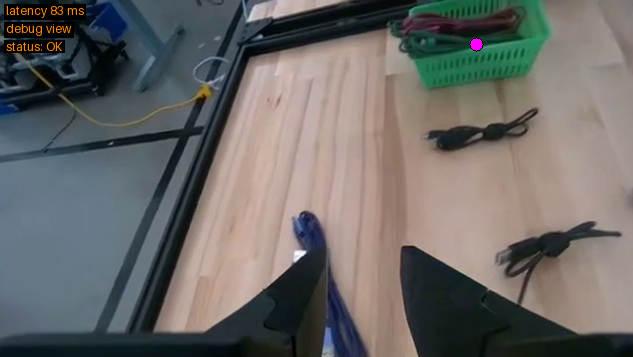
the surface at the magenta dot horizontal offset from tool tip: right: 6.1in
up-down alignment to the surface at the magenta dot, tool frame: up: 3.4in
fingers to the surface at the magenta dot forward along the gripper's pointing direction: 14.0in
